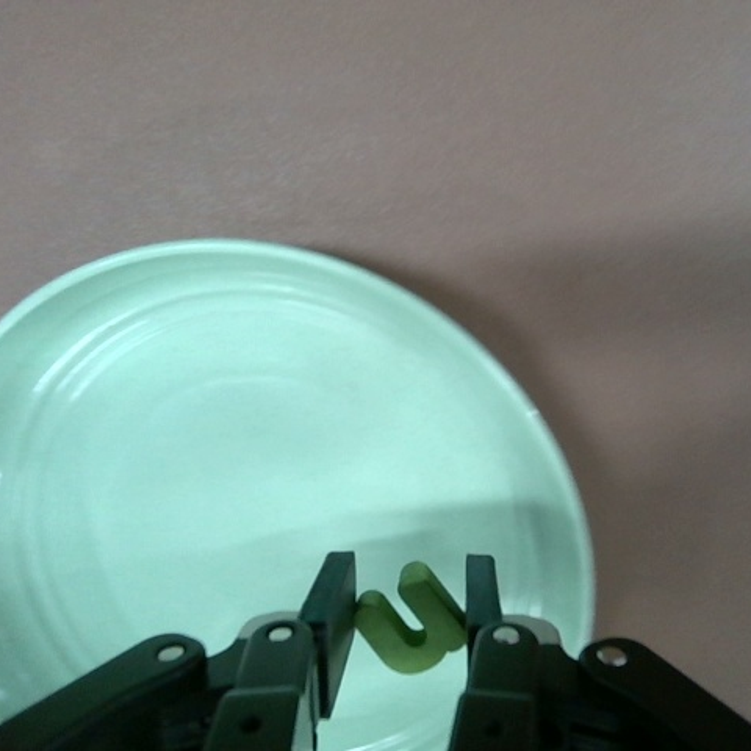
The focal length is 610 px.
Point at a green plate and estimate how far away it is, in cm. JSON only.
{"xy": [199, 415], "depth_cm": 18.7}
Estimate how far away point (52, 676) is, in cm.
20.4
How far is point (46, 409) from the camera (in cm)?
18.7
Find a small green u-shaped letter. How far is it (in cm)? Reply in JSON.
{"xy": [407, 650], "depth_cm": 15.2}
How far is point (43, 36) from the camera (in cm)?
17.2
